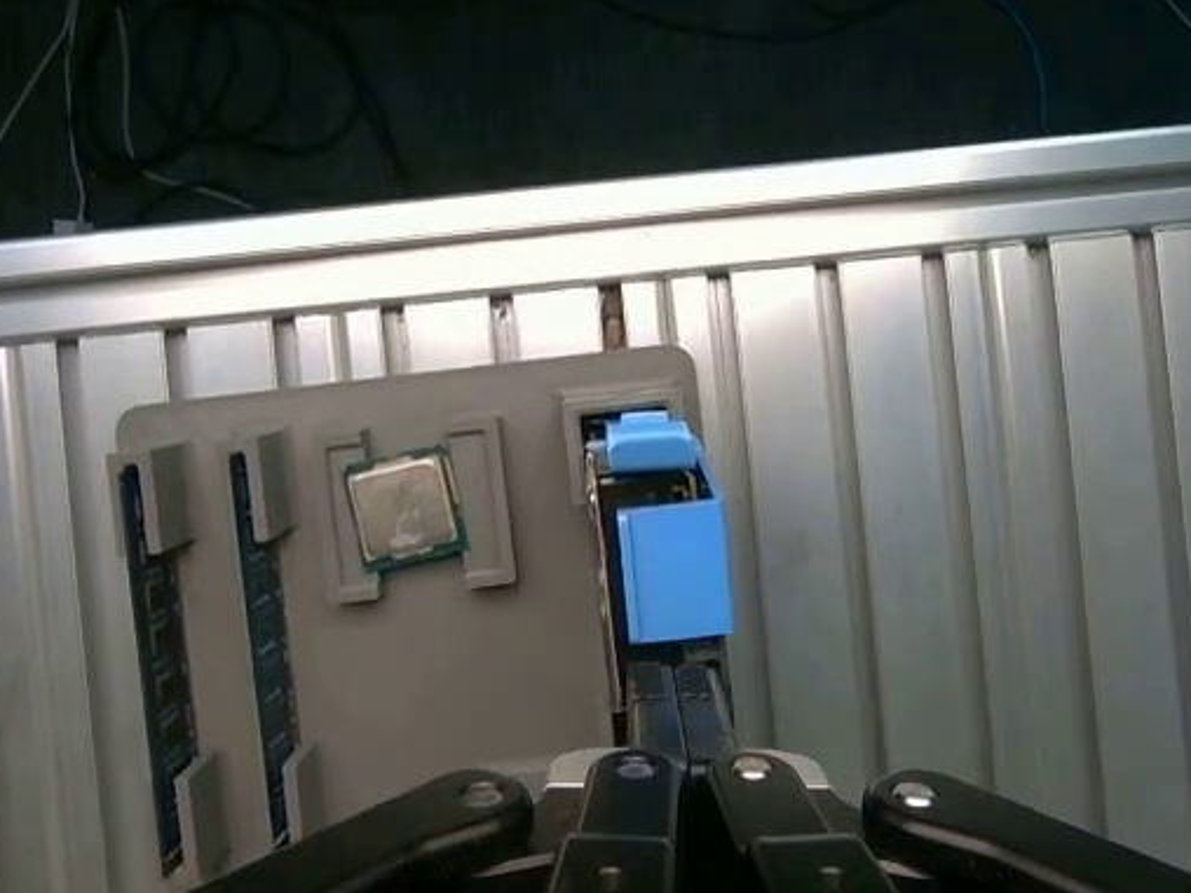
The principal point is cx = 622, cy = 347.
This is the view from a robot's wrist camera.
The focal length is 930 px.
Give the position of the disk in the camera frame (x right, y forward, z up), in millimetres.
(8, 179, -41)
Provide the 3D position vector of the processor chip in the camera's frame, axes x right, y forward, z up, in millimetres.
(-72, 317, -55)
